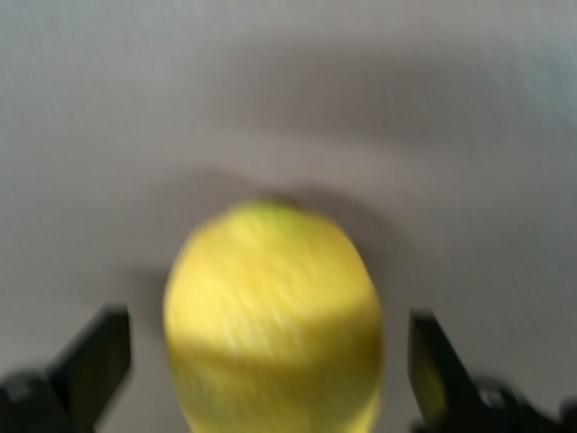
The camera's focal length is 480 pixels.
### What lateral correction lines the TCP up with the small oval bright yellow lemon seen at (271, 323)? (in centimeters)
0.4 right

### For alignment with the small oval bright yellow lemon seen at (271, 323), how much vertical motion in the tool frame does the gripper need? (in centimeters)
2.7 up

